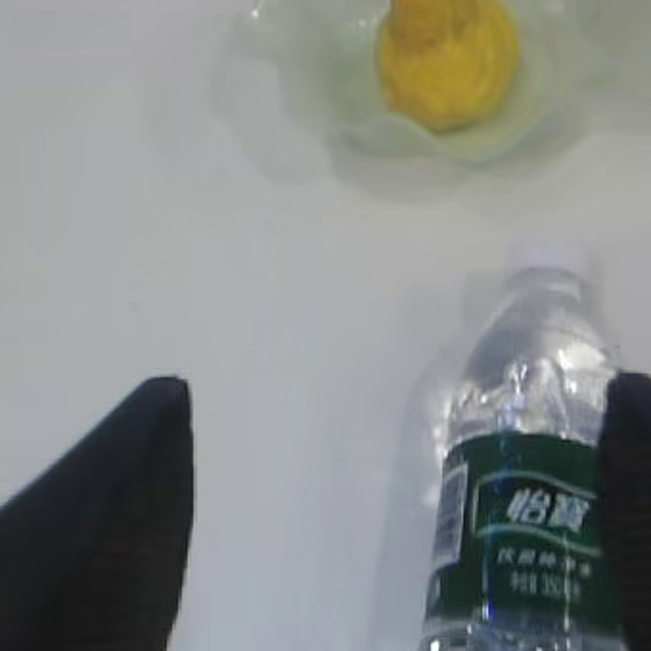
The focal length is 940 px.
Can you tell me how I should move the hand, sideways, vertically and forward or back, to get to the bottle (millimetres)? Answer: right by 37 millimetres, down by 122 millimetres, forward by 101 millimetres
